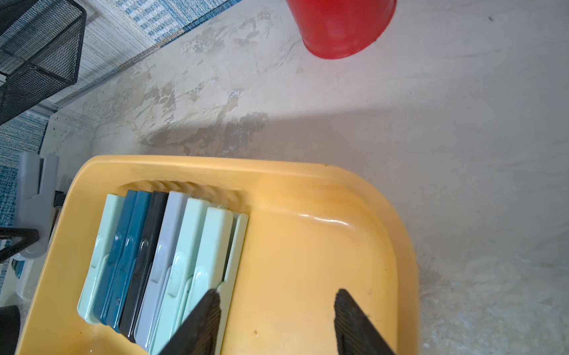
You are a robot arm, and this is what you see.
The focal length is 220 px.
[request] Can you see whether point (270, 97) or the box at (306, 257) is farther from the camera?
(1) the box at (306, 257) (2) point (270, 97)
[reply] (2)
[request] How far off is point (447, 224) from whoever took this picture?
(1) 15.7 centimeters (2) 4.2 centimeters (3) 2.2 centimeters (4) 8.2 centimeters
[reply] (1)
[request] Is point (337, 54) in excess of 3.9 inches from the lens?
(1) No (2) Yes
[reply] (2)
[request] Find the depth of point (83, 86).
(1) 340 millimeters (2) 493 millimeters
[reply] (2)
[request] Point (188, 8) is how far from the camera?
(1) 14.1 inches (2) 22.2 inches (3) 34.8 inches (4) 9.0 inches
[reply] (1)
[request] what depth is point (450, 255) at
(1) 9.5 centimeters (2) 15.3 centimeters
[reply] (2)
